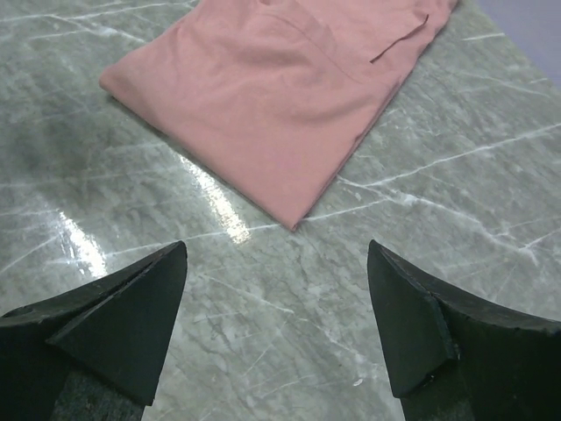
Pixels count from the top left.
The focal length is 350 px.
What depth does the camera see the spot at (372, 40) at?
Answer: 42.1 cm.
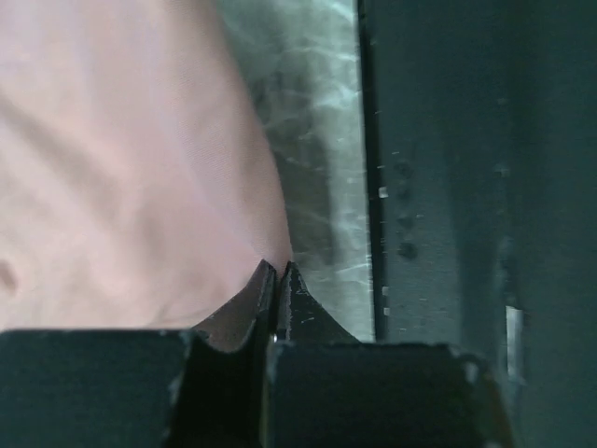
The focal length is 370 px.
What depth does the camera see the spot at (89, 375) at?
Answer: 3.1 cm.
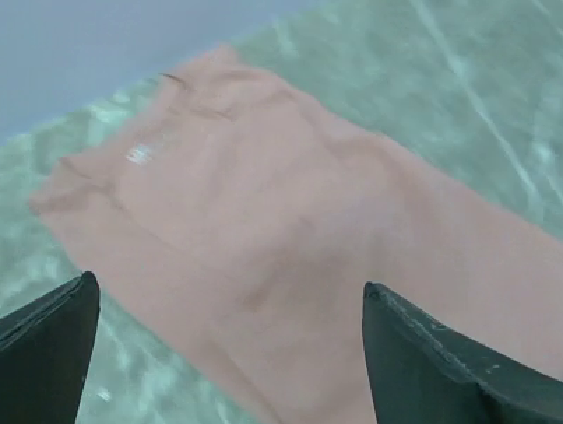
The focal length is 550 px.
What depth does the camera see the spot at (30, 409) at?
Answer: 10.1 cm.
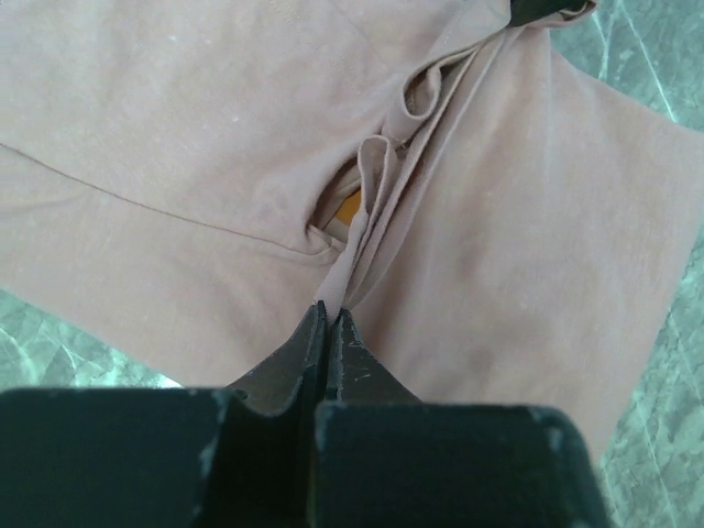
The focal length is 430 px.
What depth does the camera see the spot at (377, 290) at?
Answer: 20.5 cm.
